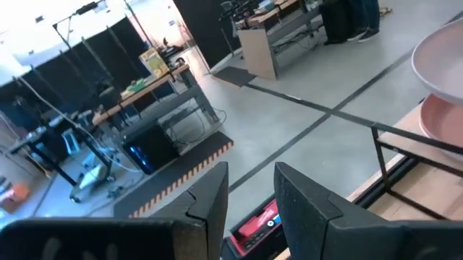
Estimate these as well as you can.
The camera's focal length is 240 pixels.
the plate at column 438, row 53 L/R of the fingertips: right
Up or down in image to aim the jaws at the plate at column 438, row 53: up
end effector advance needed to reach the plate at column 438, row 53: 24.0 centimeters
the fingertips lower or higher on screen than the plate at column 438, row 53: lower
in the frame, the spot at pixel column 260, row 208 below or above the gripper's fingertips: below
